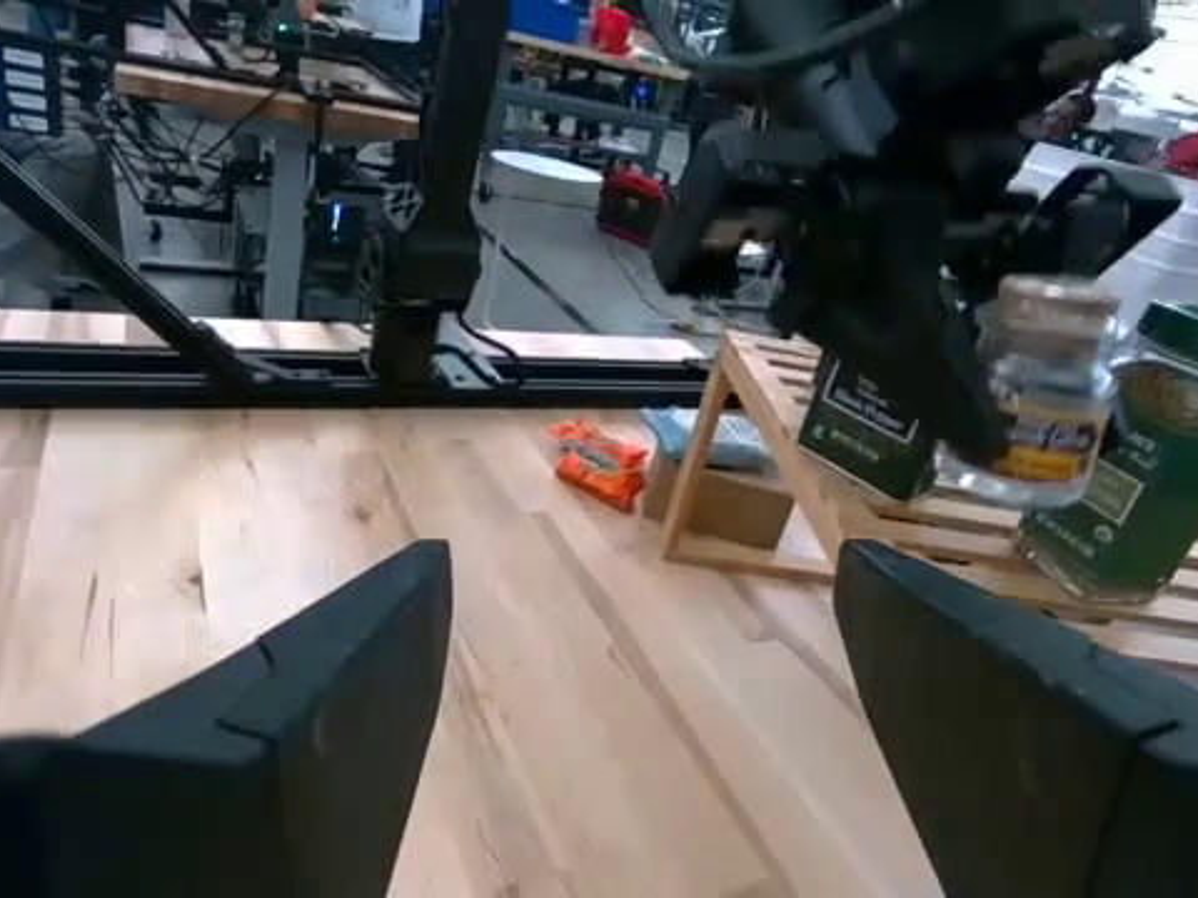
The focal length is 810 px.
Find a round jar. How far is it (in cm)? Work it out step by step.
Pixel: (1047, 323)
Edges: (1005, 501), (1066, 277)
Size in pixels = √((1066 − 1005)² + (501 − 277)²) = 232 px
Actual size ≈ 6.7 cm
Depth = focal length × actual size ÷ size in pixels = 810 × 6.7 ÷ 232 = 23.4 cm
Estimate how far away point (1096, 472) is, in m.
0.29
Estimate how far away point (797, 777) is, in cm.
42.1
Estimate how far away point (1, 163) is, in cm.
49.0
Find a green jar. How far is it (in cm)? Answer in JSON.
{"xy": [1109, 545], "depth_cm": 29.0}
